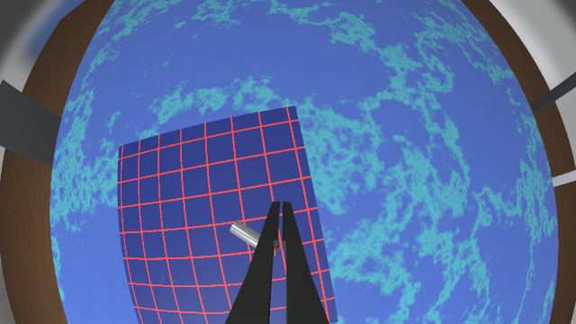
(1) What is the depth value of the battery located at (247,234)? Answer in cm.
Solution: 19.3 centimeters
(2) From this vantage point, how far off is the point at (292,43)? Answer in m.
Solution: 0.274 meters
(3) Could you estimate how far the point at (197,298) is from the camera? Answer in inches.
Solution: 7.3 inches
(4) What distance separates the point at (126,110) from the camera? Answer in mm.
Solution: 251 millimeters
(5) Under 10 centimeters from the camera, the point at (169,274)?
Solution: no
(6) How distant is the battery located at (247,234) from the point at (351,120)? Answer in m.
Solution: 0.171 meters
